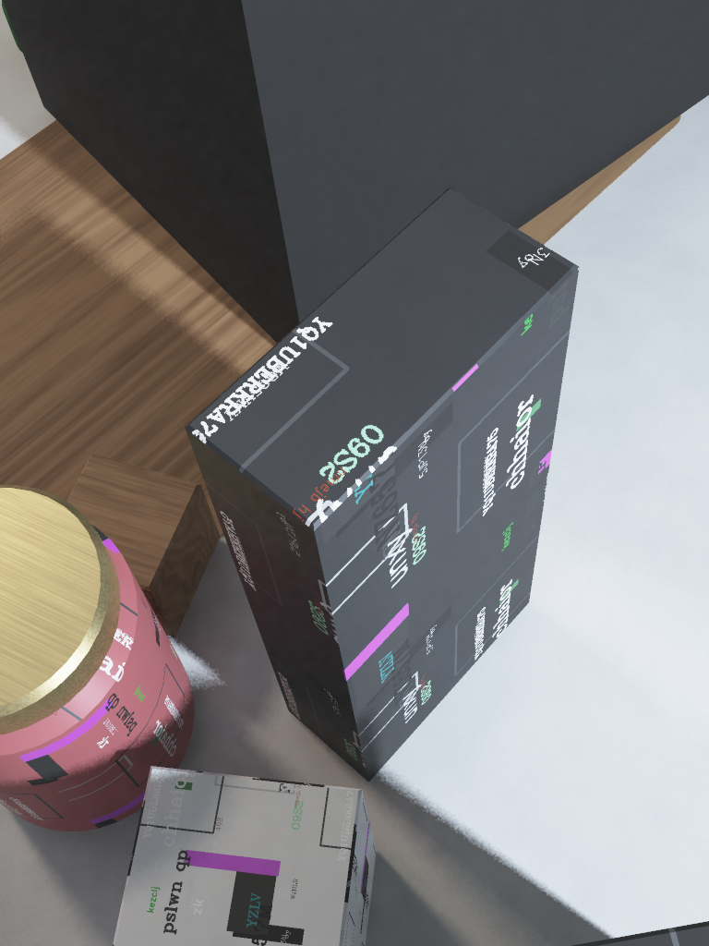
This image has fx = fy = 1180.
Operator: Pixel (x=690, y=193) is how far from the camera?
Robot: 19.3 in.
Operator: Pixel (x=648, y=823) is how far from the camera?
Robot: 14.4 in.
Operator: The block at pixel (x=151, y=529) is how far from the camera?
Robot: 15.1 in.
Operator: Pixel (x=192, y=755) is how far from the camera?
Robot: 15.3 in.
